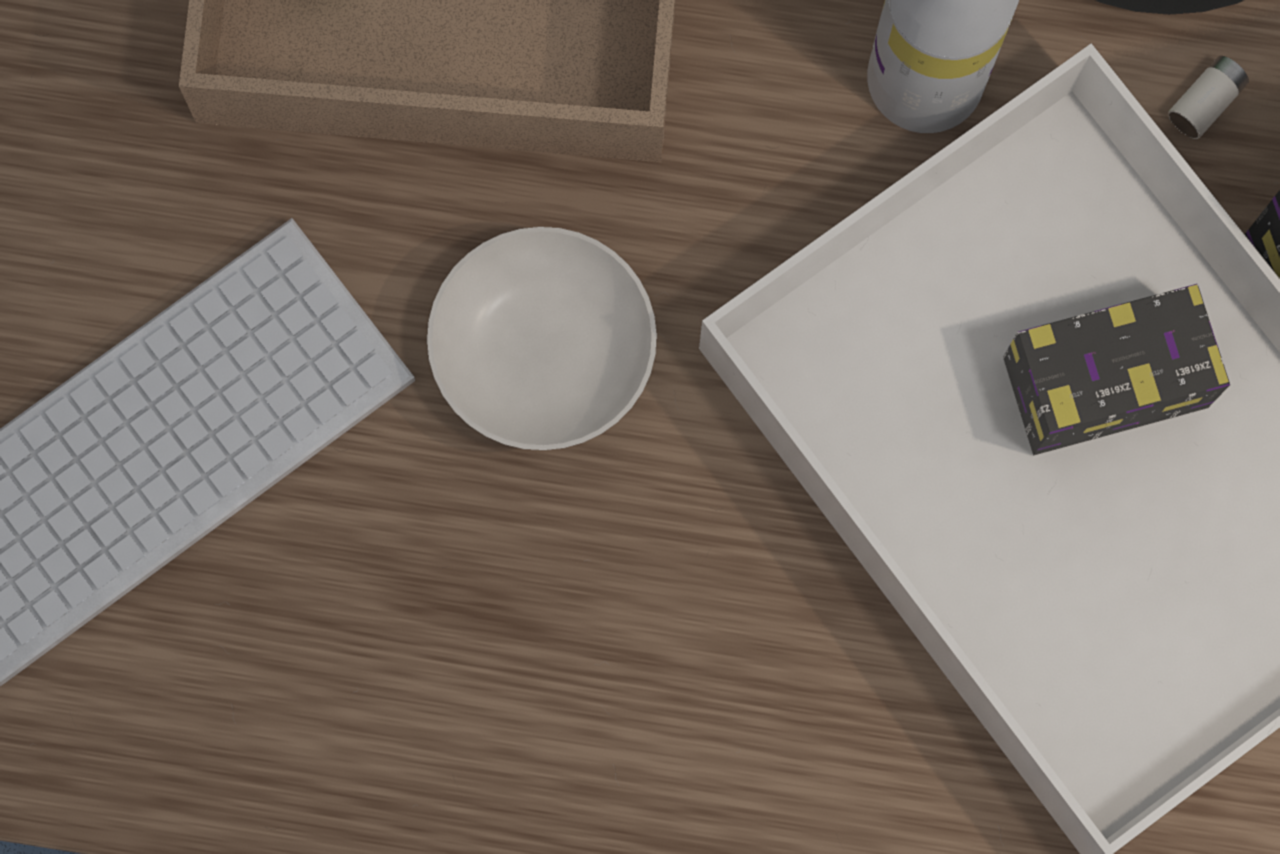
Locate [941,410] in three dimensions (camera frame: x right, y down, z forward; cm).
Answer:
(19.0, -1.0, 183.1)

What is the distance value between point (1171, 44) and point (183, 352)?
0.664 metres

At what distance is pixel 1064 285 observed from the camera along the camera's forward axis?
1848 mm

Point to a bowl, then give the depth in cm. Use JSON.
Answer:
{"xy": [541, 338], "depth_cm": 183.8}

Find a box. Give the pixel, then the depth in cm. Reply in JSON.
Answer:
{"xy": [1115, 369], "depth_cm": 176.6}

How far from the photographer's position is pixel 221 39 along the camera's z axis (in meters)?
1.877

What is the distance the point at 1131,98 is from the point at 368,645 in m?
0.581

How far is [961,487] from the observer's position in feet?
5.976

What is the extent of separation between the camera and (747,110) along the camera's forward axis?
187.3 cm

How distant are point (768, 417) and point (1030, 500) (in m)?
0.179

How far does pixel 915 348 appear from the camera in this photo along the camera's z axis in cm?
183.9

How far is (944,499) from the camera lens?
1.820 metres

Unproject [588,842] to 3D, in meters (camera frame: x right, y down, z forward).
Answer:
(-0.031, 0.254, 1.779)

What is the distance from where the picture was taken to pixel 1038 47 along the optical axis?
188.3cm

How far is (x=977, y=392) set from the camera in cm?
183.4

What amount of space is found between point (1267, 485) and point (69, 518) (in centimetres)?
74.7
